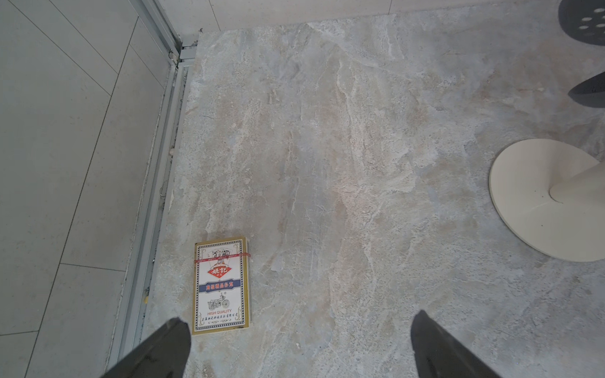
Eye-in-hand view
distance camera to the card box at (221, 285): 25.1cm.
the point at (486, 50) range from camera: 35.9cm.
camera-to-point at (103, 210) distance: 29.1cm.
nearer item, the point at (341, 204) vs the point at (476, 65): The point at (341, 204).
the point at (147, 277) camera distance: 29.9cm.
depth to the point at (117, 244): 30.8cm.
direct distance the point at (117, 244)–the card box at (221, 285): 16.6cm.
